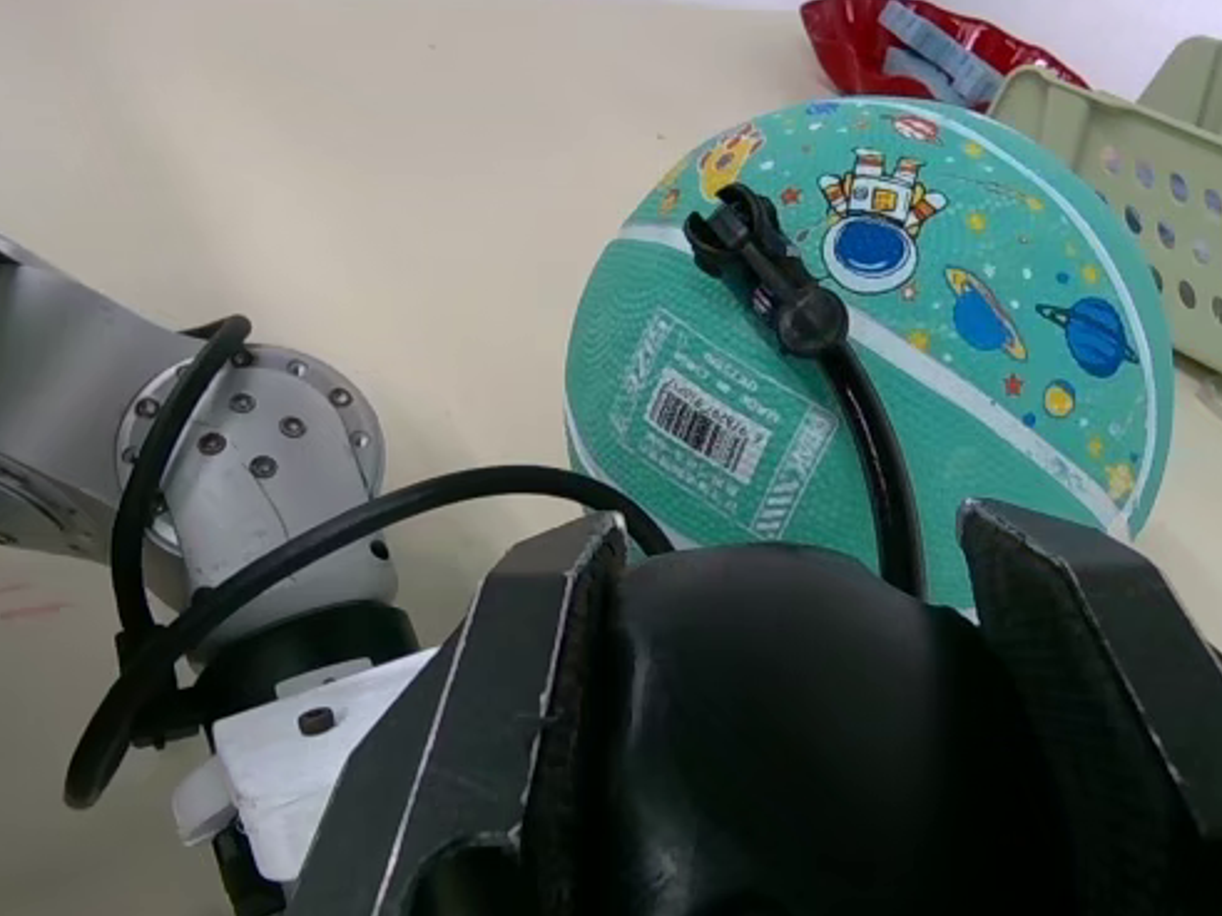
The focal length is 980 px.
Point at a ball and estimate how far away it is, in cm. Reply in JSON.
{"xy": [1009, 327], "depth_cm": 21.6}
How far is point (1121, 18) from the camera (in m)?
0.82
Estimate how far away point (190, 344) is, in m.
0.23
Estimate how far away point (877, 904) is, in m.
0.06
